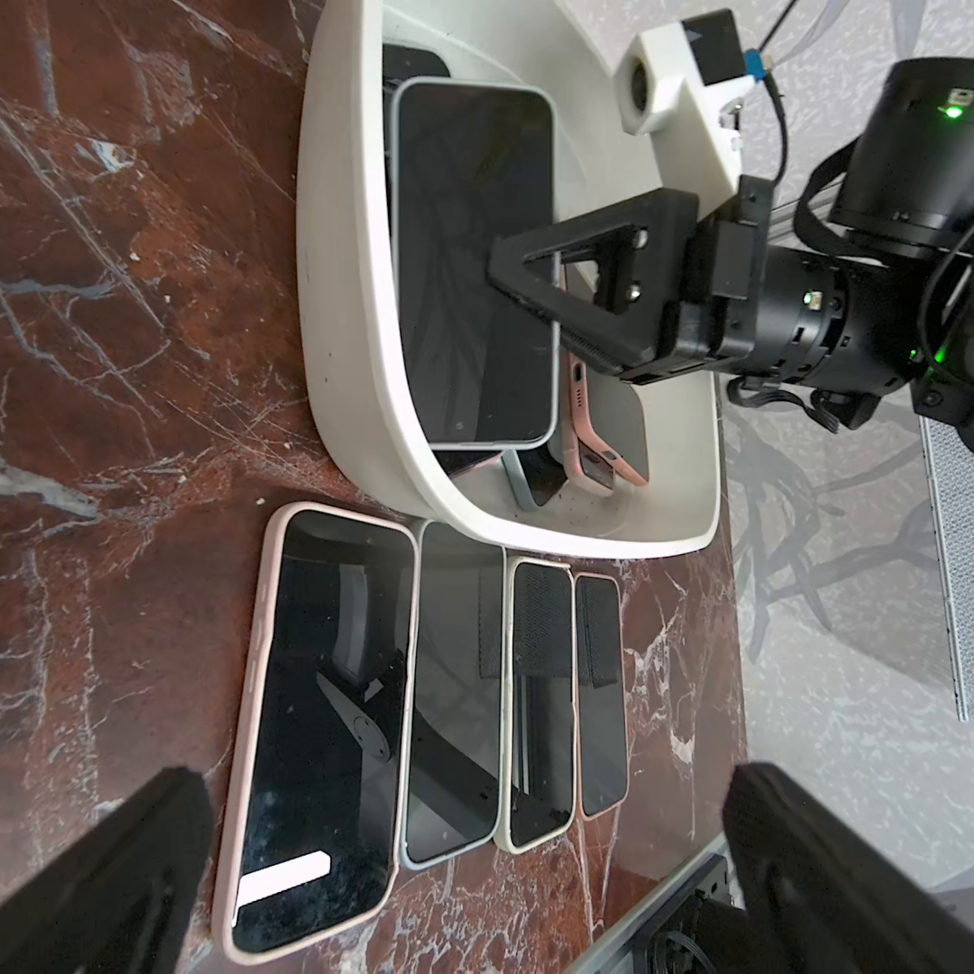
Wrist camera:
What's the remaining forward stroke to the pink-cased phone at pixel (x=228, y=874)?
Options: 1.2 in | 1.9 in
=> 1.9 in
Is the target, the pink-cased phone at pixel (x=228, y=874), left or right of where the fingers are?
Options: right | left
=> left
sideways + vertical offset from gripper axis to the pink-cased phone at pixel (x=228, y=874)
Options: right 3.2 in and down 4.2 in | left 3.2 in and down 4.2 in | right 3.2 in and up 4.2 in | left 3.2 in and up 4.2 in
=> left 3.2 in and down 4.2 in
